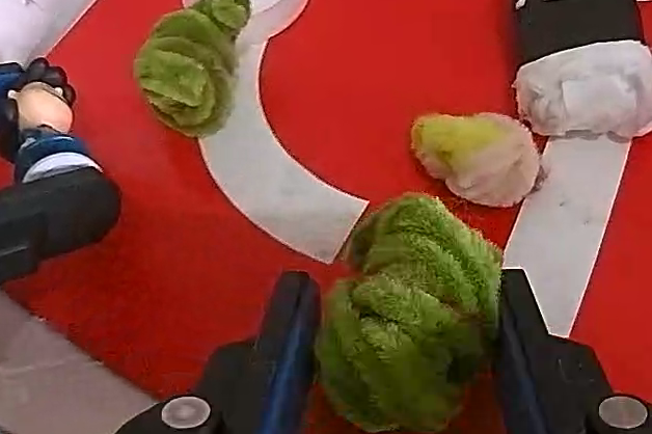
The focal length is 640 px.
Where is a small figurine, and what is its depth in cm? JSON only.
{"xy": [36, 141], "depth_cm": 14.1}
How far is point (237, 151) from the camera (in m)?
0.17
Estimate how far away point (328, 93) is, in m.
0.17
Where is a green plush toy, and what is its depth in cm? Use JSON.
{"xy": [405, 333], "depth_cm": 10.1}
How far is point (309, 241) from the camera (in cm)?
14.8
